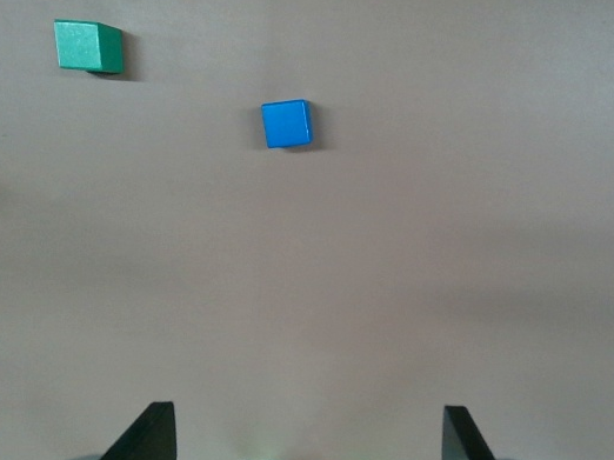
1. how much to move the arm left or right and up or down so it lines up with the blue block at (287,121)
5.0 cm left; 16.4 cm up
2. From this vantage point, how far off is the blue block at (287,121)?
approx. 52.0 cm
